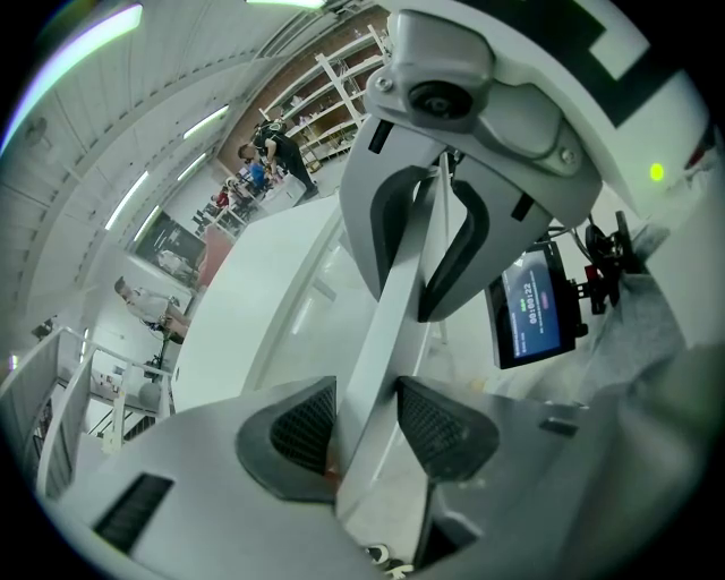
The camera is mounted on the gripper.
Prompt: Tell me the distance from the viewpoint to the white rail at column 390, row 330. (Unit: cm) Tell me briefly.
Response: 9.8 cm, roughly.

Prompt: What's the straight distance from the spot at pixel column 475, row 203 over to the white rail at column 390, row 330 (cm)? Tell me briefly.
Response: ~7.9 cm

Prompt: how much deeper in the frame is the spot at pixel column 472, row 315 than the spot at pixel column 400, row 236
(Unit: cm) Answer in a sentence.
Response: The gap is 71.8 cm.

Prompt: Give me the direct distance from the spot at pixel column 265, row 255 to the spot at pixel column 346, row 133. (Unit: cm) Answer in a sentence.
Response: I'd say 403.3 cm.

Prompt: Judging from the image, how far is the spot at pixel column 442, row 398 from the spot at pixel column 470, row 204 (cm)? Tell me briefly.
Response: About 9.0 cm.

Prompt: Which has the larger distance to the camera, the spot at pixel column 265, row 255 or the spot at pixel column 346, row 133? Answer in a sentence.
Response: The more distant is the spot at pixel column 346, row 133.

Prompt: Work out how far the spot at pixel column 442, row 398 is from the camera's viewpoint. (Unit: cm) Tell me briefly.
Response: Looks like 6.7 cm.

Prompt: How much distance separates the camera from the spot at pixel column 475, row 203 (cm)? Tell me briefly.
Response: Roughly 6.3 cm.

